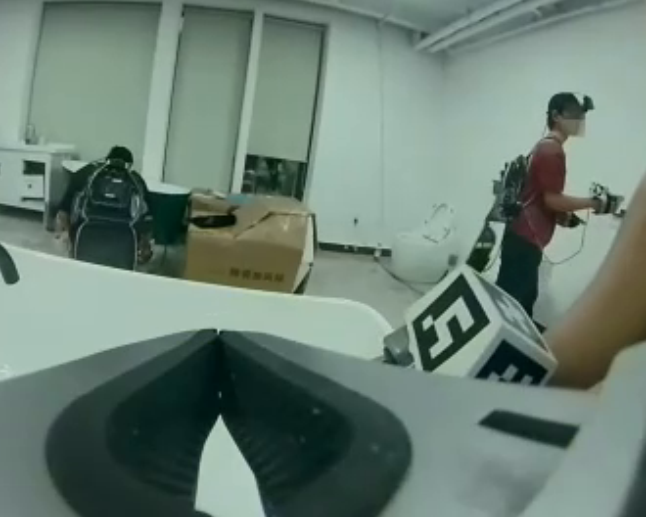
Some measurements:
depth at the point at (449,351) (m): 0.20
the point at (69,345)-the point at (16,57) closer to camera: point at (69,345)
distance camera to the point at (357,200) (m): 3.68
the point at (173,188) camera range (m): 2.48
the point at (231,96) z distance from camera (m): 2.85
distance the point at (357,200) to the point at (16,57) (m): 4.53
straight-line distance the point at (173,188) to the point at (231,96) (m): 1.30
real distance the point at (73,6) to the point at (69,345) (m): 3.77
